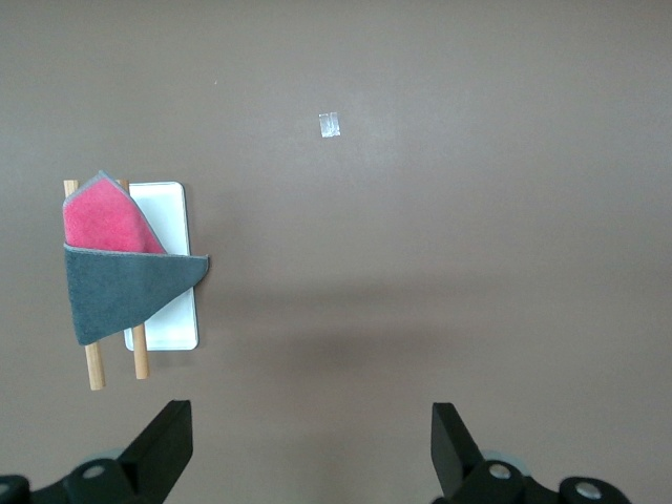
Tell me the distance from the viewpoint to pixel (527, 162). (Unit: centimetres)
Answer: 53.1 centimetres
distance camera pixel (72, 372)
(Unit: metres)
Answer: 0.608 metres
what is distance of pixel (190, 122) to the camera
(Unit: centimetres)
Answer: 54.5 centimetres
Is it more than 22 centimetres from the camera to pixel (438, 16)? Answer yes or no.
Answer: yes
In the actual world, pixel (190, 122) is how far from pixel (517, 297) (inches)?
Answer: 19.9 inches
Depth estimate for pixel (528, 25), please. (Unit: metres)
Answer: 0.507 metres
